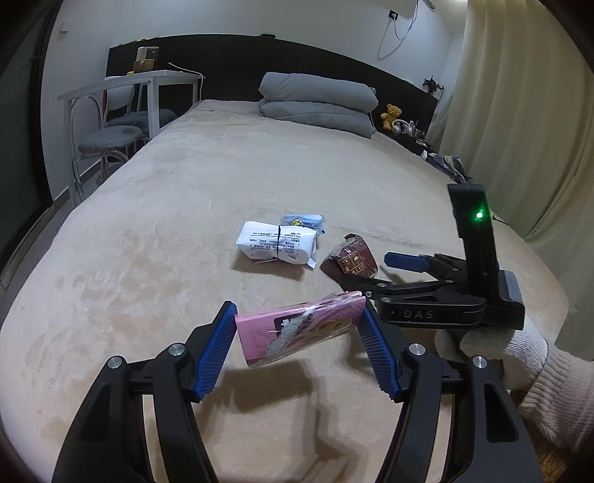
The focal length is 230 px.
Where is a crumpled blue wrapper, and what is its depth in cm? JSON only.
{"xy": [303, 220], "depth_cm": 25.4}
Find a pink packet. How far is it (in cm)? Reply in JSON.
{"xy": [300, 332], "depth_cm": 9.8}
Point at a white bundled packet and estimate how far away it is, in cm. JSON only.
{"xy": [278, 246], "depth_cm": 22.0}
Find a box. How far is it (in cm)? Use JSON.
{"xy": [349, 258], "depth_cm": 24.8}
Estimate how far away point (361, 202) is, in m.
0.42
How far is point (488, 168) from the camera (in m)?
1.20
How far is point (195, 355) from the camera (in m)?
0.07
